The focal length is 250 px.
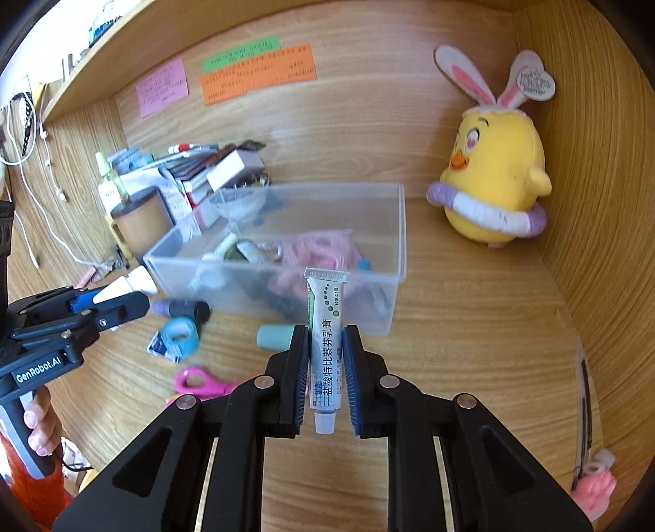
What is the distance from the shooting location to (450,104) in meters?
0.275

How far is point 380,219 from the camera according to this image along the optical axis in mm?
301

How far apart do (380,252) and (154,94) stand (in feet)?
1.715

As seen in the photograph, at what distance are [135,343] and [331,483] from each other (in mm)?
257

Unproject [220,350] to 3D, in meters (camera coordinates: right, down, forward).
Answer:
(-0.096, 0.074, 0.217)

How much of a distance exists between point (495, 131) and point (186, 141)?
506 mm

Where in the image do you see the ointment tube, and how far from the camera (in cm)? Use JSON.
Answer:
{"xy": [326, 348], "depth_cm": 10.7}

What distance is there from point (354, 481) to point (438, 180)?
408 mm

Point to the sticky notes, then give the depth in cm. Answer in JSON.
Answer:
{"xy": [258, 74], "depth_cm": 30.0}

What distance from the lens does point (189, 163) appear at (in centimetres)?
33.7

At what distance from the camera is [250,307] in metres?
0.231

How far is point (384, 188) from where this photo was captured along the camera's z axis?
0.891ft

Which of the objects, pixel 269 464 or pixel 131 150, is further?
pixel 131 150

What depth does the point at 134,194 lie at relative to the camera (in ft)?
1.031

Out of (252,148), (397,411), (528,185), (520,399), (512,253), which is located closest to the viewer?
(397,411)

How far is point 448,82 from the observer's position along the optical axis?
253mm

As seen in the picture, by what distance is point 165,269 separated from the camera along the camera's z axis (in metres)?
0.223

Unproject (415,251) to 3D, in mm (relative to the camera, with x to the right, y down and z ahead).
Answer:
(112, -25, 290)

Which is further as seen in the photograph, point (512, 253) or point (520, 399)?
point (512, 253)
